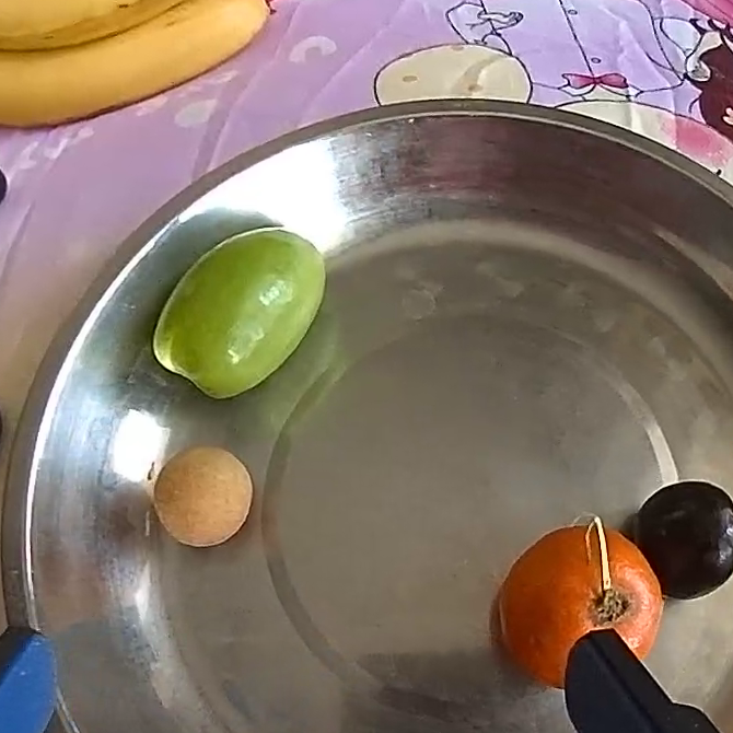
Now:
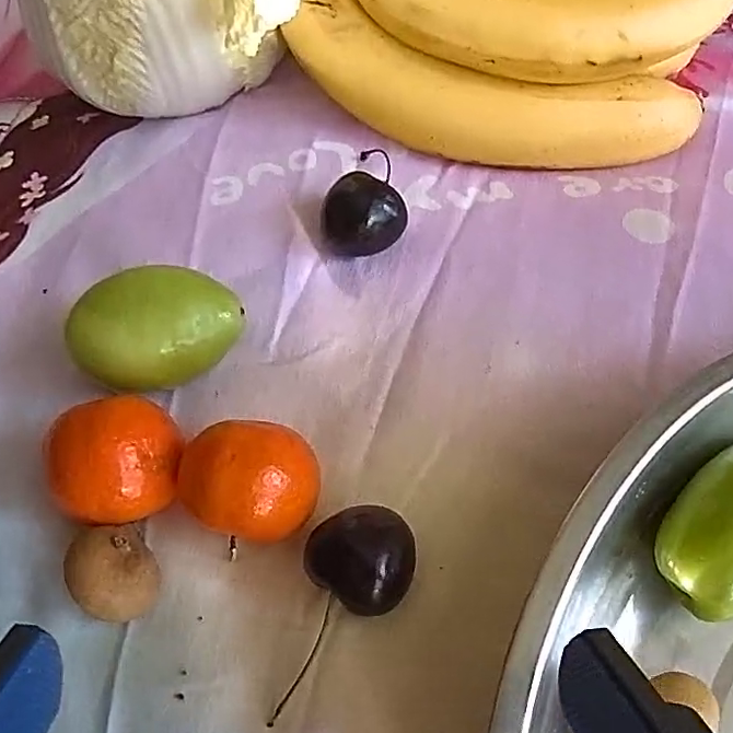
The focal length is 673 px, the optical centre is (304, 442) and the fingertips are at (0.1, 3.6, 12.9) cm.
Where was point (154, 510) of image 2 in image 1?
out of view
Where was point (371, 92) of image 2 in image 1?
out of view
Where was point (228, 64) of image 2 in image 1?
out of view
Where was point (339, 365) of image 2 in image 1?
out of view
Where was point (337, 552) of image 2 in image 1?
out of view
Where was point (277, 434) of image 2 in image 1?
out of view
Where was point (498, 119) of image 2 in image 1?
[72, 79]
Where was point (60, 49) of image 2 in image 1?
out of view
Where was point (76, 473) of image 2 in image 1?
out of view
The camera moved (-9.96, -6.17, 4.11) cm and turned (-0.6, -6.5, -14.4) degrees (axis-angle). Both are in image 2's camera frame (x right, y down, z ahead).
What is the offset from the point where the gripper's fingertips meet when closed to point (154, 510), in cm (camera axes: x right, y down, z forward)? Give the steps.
Same point in image 1: out of view, so can't triangulate
Depth by eye ≈ 18.0 cm
Right of the camera = (x − centre x) × depth / focal length = (154 − 304) × 18.0 / 673 = -4.0 cm
Down from the camera = (y − centre y) × depth / focal length = (510 − 442) × 18.0 / 673 = 1.8 cm
Offset = (right, down, depth) − fingertips = (-4.0, 1.8, 18.0) − (0.1, 3.6, 12.9) = (-4.1, -1.8, 5.1) cm
Would closing now pinch that exact spot? no
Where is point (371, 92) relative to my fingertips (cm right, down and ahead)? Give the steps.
Same point in image 1: out of view, so can't triangulate
Depth by eye ≈ 22.1 cm
Right of the camera ≈ 2.4 cm
Down from the camera ≈ -12.8 cm
Offset = (right, down, depth) − fingertips = (2.4, -12.8, 22.1) − (0.1, 3.6, 12.9) = (2.3, -16.4, 9.2) cm
Would closing now pinch that exact spot? no
